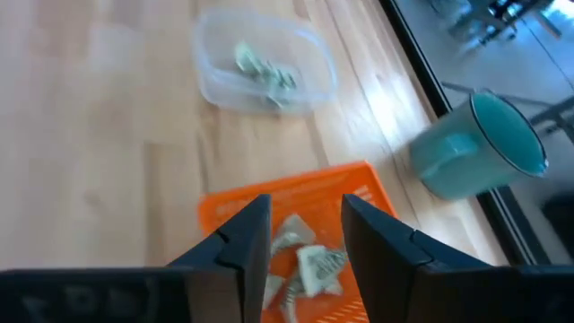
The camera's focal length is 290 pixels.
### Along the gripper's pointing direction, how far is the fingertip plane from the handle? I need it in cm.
18.2cm

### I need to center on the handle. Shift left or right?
right

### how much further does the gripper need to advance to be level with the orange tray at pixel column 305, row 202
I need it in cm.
13.4cm

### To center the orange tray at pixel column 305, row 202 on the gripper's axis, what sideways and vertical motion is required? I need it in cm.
0.6cm to the right, 7.0cm down

